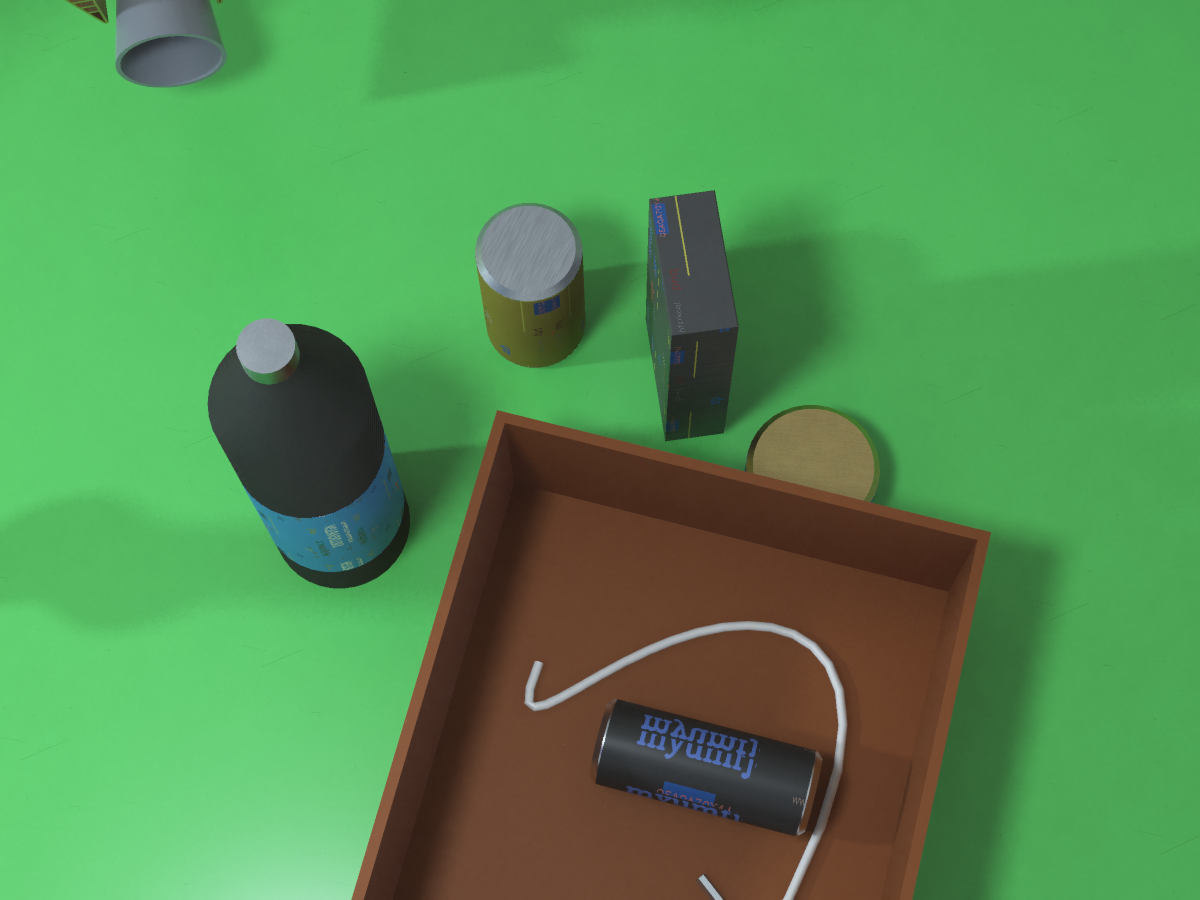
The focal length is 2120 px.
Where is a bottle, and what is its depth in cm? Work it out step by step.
Pixel: (311, 451)
Edge pixels: (244, 488), (378, 414)
Size in the image = sqrt((378 - 244)^2 + (488 - 414)^2) = 153 px
True size: about 8.8 cm
Depth = focal length * true size / size in the image = 2120 * 8.8 / 153 = 121.9 cm
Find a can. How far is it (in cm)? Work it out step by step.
Pixel: (532, 284)
Edge pixels: (480, 287), (583, 283)
Size in the image = sqrt((583 - 480)^2 + (287 - 283)^2) = 103 px
True size: about 6.4 cm
Depth = focal length * true size / size in the image = 2120 * 6.4 / 103 = 131.7 cm
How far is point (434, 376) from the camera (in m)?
1.402
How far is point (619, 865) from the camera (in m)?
1.295
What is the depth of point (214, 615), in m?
1.351
